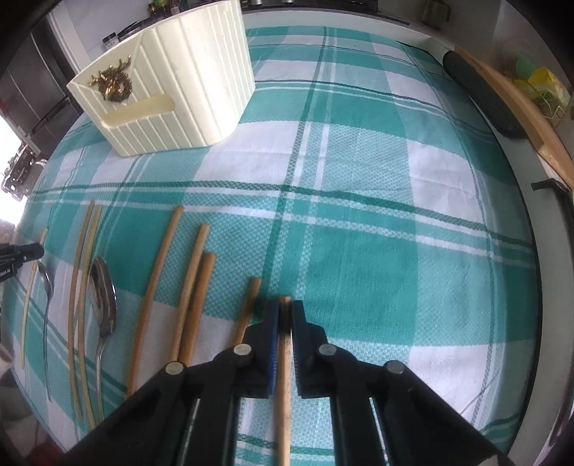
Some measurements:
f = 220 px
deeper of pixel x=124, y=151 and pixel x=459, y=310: Pixel x=124, y=151
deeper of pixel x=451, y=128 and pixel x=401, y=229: Pixel x=451, y=128
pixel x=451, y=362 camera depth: 102 millimetres
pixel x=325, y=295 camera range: 128 millimetres
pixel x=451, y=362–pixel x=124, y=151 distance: 356 millimetres
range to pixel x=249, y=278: 135 millimetres
